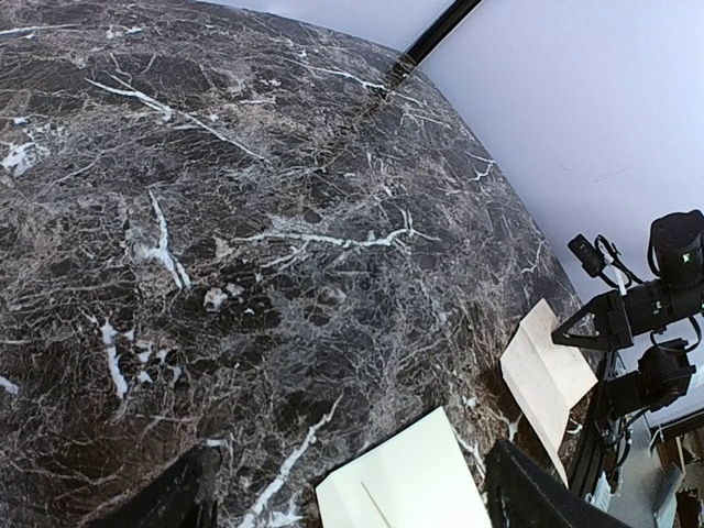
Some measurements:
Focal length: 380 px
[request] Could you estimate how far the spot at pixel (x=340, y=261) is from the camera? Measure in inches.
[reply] 11.3 in
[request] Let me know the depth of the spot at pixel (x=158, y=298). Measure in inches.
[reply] 7.5 in
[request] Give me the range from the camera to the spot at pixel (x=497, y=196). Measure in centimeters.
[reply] 56.9 cm
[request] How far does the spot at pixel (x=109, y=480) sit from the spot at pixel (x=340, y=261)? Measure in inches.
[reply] 8.4 in
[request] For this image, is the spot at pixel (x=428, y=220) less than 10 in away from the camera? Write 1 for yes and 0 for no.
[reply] 0
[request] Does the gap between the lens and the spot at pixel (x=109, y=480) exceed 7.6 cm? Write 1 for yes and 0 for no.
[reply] 1
